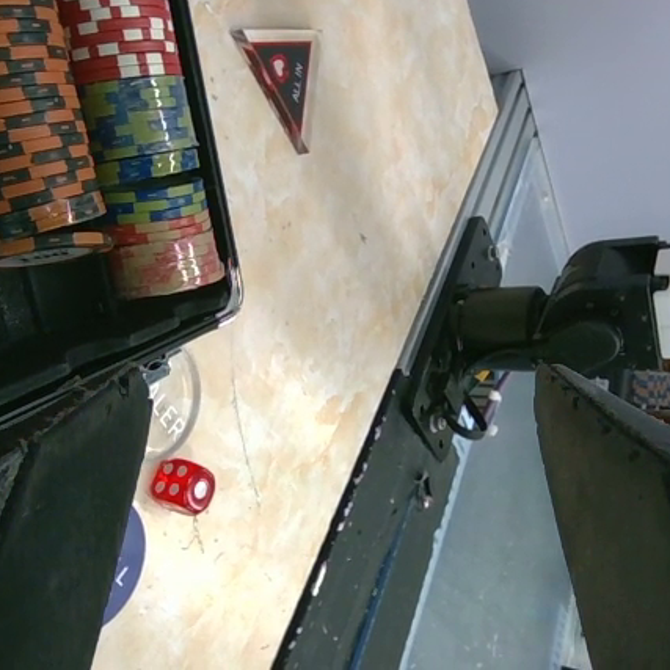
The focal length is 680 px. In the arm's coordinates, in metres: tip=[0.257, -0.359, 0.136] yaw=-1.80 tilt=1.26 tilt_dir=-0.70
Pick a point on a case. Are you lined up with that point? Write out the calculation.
Case: at (57, 372)
Going straight down, the gripper lands at: (19, 384)
Error right in the image ≈ -0.016 m (measured parallel to the ground, though from here the point appears right of the landing spot)
Error up in the image ≈ 0.002 m
Image right, in the arm's axes = (cos(yaw), sin(yaw)) = (cos(-1.80), sin(-1.80)) = (-0.227, -0.974)
Image up, in the arm's axes = (-sin(yaw), cos(yaw)) = (0.974, -0.227)
Move = error right × image right + error up × image up = -0.016 × (-0.227, -0.974) + 0.002 × (0.974, -0.227) = (0.006, 0.015) m
Target = tip + move = (0.257, -0.359) + (0.006, 0.015) = (0.263, -0.344) m
Distance to move = √(0.006² + 0.015²) = 0.016 m
Lined up (within 0.02 m)? 0.016 < 0.02, so yes
